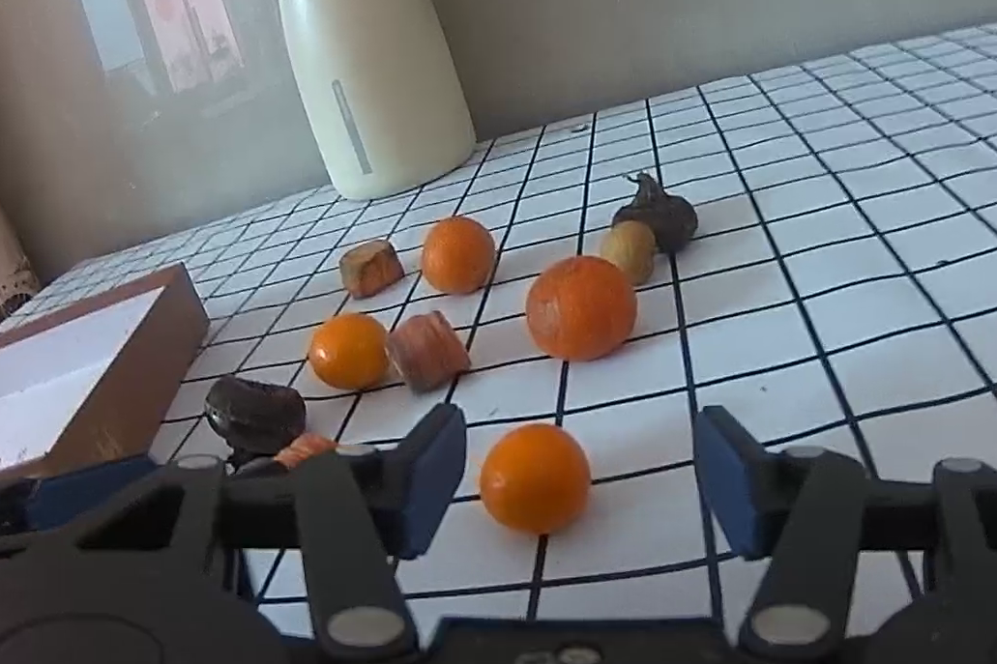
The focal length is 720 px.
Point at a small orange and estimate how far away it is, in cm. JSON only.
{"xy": [537, 476], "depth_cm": 18.4}
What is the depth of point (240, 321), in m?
0.410
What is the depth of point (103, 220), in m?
0.721
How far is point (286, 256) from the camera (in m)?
0.501
